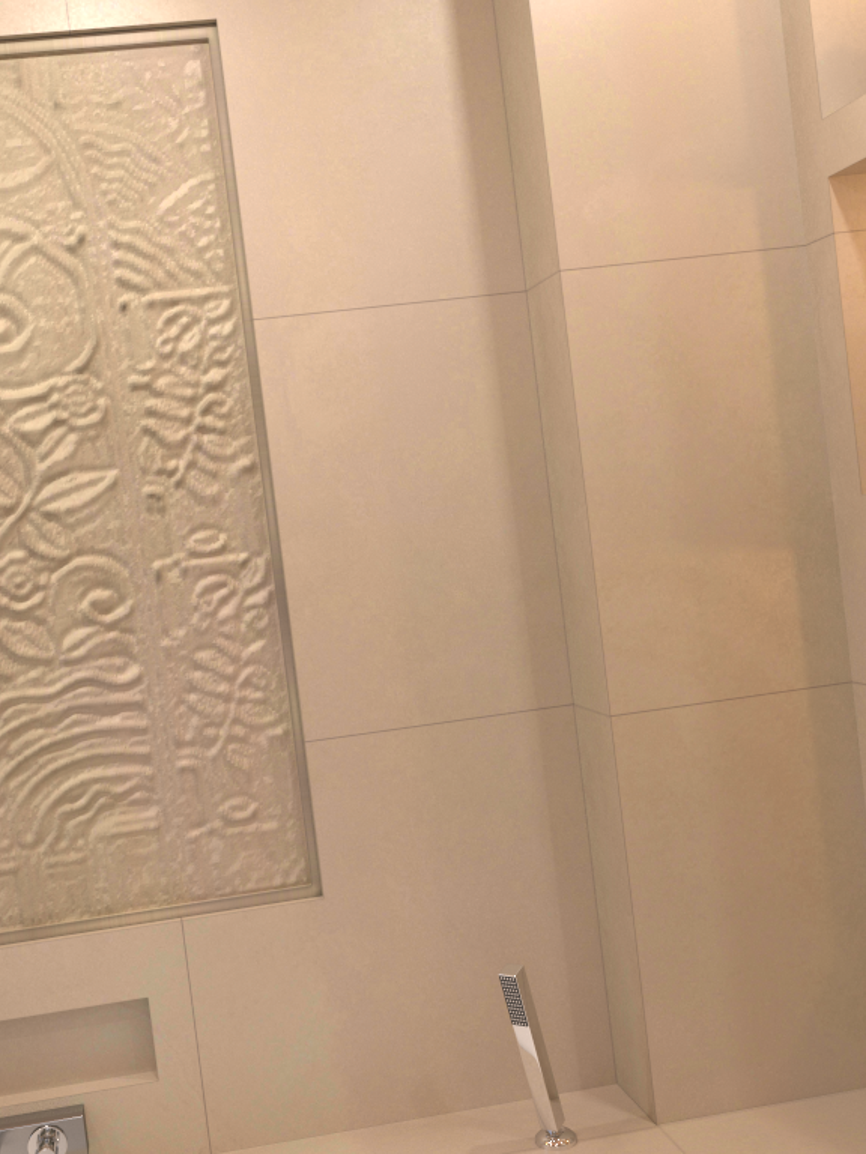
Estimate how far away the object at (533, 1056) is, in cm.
189.6
